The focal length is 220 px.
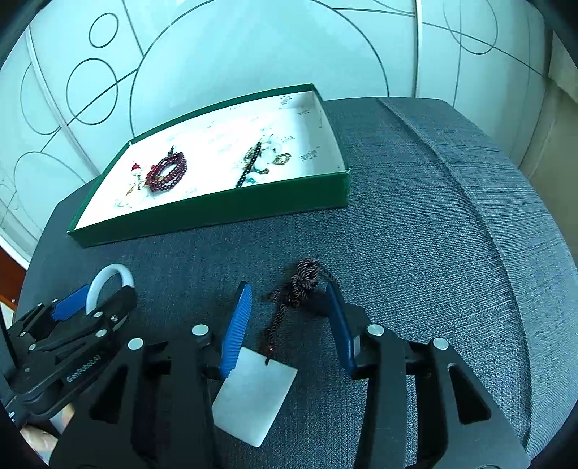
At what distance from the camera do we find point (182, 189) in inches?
8.60

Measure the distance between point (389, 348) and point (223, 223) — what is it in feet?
0.500

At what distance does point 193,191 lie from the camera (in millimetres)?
211

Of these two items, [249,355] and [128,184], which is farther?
[128,184]

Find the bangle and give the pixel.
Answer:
(108, 276)

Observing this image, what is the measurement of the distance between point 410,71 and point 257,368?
0.478m

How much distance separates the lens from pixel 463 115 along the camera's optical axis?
9.42 inches

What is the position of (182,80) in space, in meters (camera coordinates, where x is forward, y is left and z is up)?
(0.274, 0.177, 0.254)

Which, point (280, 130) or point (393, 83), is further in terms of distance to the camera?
point (393, 83)

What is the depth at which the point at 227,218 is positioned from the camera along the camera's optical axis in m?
0.171

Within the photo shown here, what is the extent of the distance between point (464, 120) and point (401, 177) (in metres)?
0.221

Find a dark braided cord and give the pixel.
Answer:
[305, 280]

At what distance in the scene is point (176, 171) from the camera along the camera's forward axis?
0.226m

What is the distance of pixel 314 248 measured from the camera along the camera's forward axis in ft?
0.490

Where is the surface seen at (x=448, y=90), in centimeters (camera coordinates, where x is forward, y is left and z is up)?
(31.3, -34.8, 31.3)

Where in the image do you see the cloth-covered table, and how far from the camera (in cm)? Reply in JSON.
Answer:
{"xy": [415, 217], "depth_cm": 14.9}

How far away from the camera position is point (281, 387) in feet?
0.326

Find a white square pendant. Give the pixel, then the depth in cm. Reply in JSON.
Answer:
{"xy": [253, 393], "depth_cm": 9.9}

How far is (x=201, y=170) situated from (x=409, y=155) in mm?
226

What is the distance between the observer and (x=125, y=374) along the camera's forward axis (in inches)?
1.91
